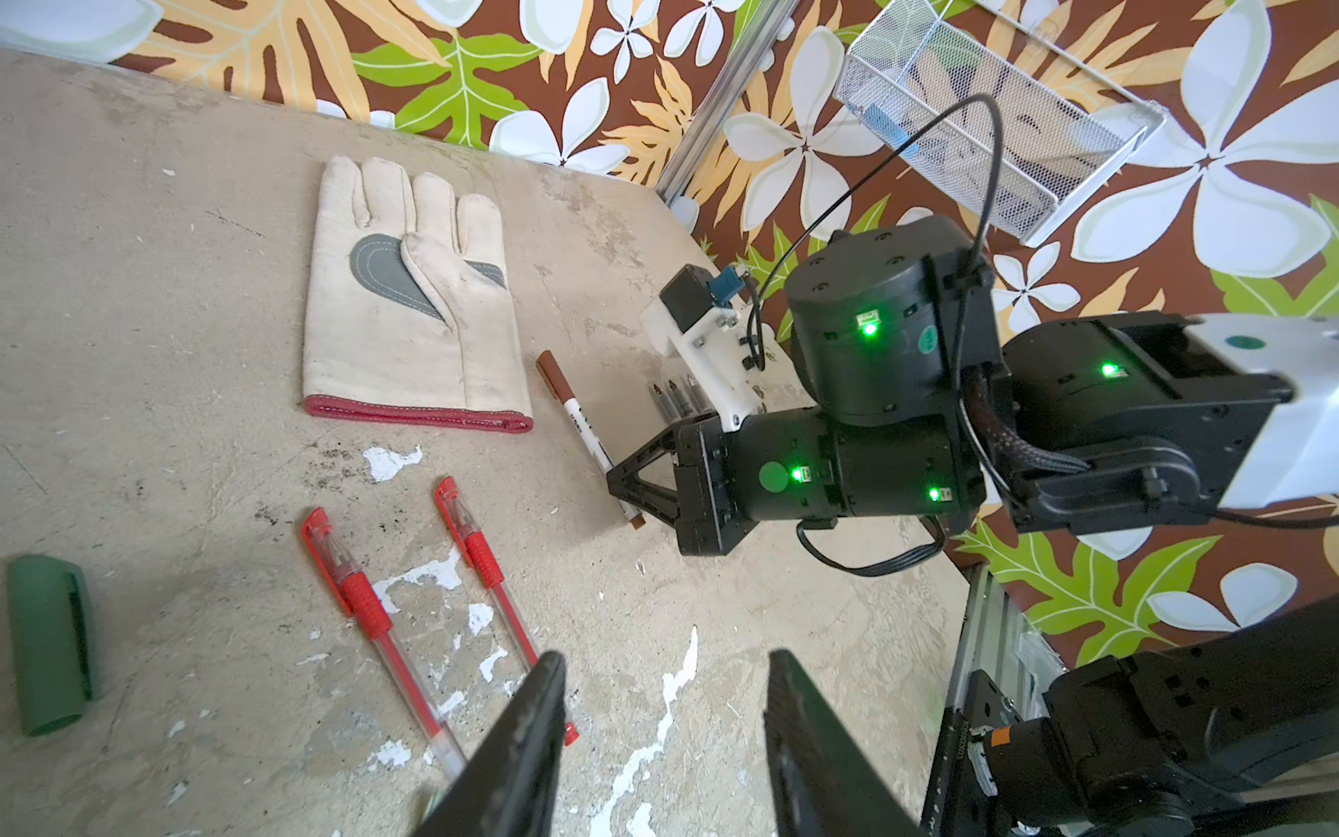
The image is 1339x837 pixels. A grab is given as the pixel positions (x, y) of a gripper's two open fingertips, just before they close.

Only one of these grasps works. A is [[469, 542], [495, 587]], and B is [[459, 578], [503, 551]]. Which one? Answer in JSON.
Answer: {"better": "B", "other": "too_narrow"}

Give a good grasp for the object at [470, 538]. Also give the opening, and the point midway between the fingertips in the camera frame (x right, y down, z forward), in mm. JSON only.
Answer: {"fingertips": [[453, 580], [506, 552]], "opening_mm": 32, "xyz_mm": [-103, 78, 259]}

